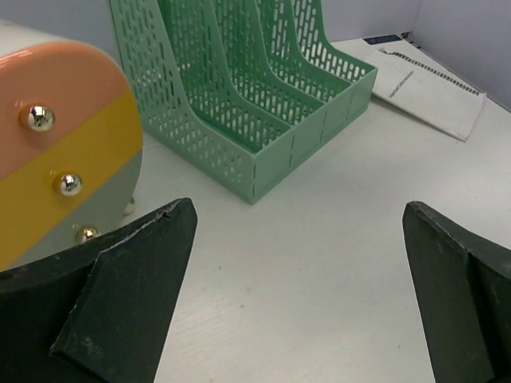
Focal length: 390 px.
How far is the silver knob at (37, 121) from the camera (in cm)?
30.3
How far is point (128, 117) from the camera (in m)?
0.41
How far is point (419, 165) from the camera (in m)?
0.65
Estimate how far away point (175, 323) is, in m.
0.41
